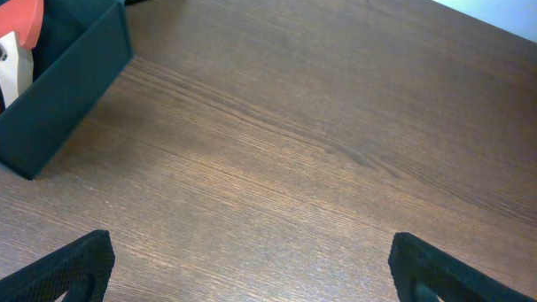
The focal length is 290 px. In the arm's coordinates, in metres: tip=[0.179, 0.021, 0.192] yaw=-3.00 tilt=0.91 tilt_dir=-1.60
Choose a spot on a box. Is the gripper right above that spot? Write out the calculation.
Box: pixel (82, 52)
Spot straight below the gripper: (202, 271)
Error right in the image ~ -0.133 m
Error up in the image ~ 0.181 m
Image right, in the arm's axes = (cos(yaw), sin(yaw)) = (cos(-3.00), sin(-3.00)) = (-0.990, -0.141)
Image up, in the arm's axes = (-sin(yaw), cos(yaw)) = (0.141, -0.990)
Move = error right * image right + error up * image up = -0.133 * (-0.990, -0.141) + 0.181 * (0.141, -0.990) = (0.157, -0.160) m
Goal = tip + move = (0.179, 0.021) + (0.157, -0.160) = (0.336, -0.139) m
Distance to move = sqrt(0.157**2 + (-0.160)**2) = 0.224 m
Lined up (within 0.02 m)? 0.224 >= 0.02, so no
